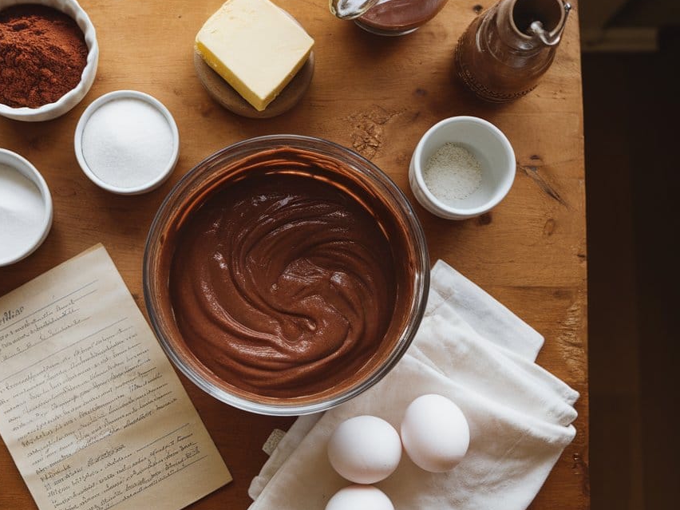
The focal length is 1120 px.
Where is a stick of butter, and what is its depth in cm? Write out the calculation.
Location: (253, 45)
Edges: (223, 5), (284, 86)
Size in the image = √((284 − 223)² + (86 − 5)²) = 101 px
Actual size ≈ 7.4 cm
Distance = focal length × actual size / size in the image = 1120 × 7.4 / 101 = 82.1 cm
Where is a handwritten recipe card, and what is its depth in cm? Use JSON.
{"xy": [88, 405], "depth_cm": 83.6}
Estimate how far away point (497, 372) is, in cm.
82.3
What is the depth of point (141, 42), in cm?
85.6
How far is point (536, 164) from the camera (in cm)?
85.4
